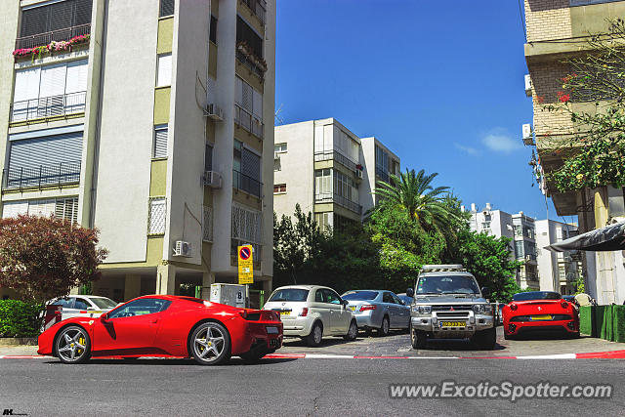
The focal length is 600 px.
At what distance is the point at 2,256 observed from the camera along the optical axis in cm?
1884

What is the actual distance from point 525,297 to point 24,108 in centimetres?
2286

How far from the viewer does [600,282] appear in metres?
23.8

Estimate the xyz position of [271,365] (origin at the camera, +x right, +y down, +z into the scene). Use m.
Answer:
(-0.71, 2.76, 10.51)

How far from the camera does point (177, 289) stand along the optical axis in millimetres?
32781

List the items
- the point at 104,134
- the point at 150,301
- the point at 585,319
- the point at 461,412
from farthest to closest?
the point at 104,134
the point at 585,319
the point at 150,301
the point at 461,412

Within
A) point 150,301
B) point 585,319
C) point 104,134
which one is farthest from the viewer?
point 104,134

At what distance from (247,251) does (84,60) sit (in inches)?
584

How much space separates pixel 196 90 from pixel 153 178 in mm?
4566

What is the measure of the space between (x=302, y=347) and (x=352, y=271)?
67.9 ft

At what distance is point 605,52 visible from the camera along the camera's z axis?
14.8 m

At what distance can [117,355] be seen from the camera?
35.8ft

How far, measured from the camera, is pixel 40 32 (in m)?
28.0

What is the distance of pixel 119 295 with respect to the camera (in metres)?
28.5

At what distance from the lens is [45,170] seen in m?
26.2

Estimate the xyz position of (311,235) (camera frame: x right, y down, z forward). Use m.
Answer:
(-0.09, 1.64, 35.94)

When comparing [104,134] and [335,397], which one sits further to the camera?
[104,134]

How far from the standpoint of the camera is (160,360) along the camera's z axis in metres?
11.8

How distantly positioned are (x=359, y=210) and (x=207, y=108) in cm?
2255

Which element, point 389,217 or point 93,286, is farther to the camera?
point 389,217

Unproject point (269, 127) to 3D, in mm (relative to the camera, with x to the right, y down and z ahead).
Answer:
(-2329, -4344, 32031)

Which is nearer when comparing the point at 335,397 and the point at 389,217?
the point at 335,397

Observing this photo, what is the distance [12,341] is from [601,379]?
1574cm
